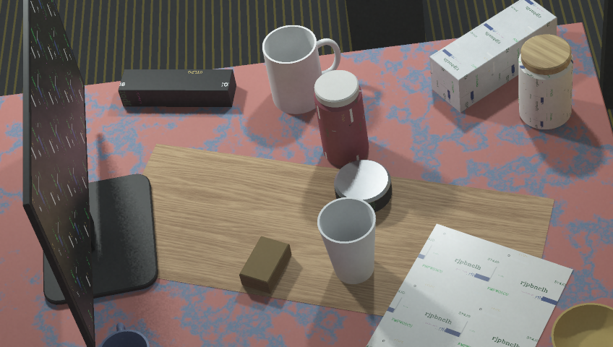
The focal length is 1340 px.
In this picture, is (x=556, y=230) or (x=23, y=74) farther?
(x=556, y=230)

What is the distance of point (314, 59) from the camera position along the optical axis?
2079 mm

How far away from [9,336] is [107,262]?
176mm

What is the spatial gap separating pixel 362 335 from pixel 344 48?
175.3 cm

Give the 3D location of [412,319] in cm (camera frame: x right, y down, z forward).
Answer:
(14.7, 20.2, 186.3)

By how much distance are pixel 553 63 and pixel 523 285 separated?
1.086ft

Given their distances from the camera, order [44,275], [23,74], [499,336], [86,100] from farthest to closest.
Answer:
1. [86,100]
2. [44,275]
3. [499,336]
4. [23,74]

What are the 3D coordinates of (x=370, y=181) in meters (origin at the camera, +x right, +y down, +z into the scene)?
(0.095, 0.011, 1.988)

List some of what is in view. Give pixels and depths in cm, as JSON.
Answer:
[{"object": "box", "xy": [487, 53], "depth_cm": 207.3}, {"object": "can", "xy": [364, 183], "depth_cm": 198.6}]

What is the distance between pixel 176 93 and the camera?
2.161 meters

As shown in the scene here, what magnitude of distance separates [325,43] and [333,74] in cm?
13.3

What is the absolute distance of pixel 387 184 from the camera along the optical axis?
1.980 metres

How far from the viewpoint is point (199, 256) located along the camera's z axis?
6.498ft

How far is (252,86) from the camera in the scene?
2.196m

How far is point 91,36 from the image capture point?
3.676 meters

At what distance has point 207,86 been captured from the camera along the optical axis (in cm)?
215.3

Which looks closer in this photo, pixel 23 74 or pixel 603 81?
pixel 23 74

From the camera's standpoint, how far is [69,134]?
1908 millimetres
